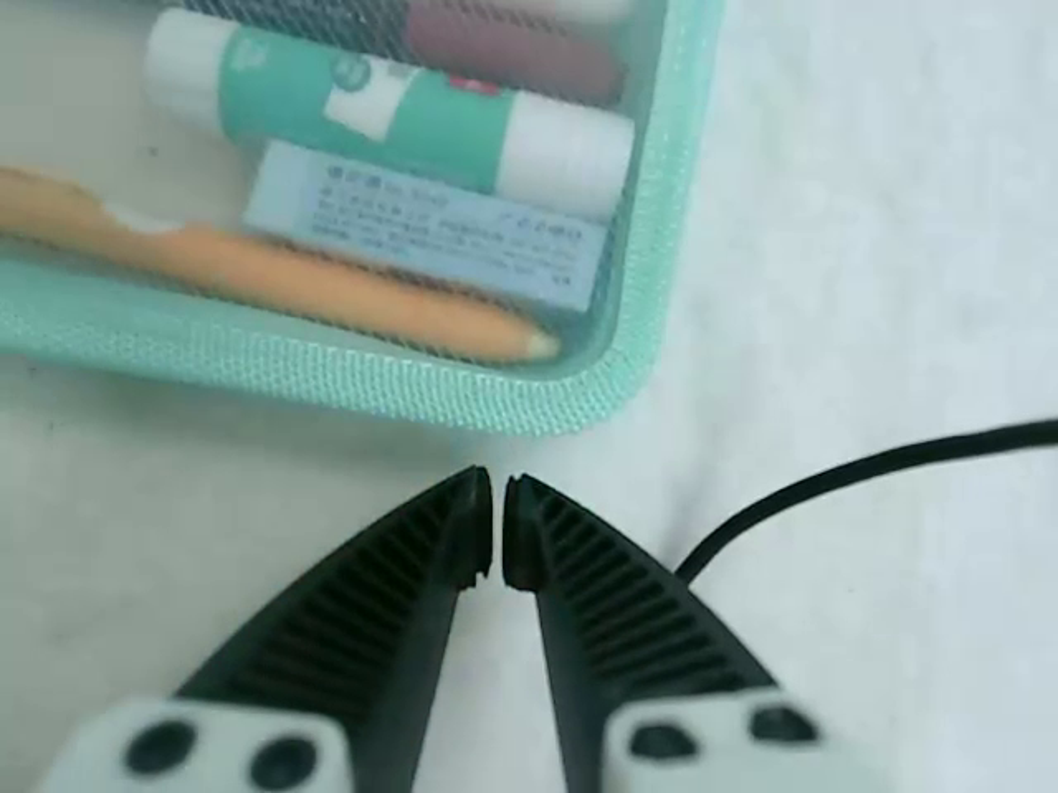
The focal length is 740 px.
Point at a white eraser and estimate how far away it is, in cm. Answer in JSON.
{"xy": [430, 222], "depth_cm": 16.5}
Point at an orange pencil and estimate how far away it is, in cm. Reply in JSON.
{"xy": [298, 289], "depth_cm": 15.7}
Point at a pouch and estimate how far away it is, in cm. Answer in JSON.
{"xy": [331, 356], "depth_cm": 14.2}
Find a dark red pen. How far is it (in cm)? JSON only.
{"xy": [513, 48], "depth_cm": 17.3}
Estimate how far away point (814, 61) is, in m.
0.208
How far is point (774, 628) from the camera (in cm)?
18.5
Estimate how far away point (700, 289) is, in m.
0.194
